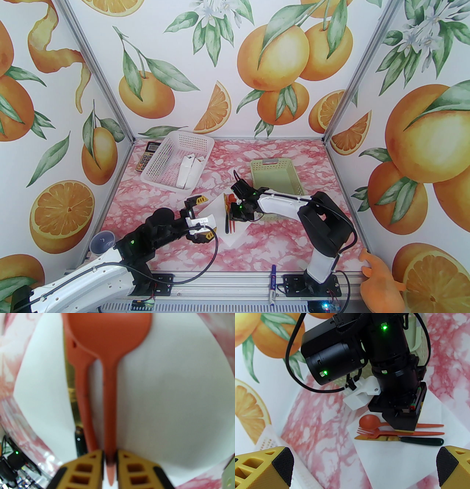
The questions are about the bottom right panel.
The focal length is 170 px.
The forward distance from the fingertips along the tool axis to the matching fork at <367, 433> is 7.2 inches.
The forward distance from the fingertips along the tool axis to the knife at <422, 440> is 4.5 inches.
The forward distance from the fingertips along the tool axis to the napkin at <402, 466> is 3.6 inches.
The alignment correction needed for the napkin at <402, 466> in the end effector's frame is 3.1 inches to the right and 7.0 inches down.
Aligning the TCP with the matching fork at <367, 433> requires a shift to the right.
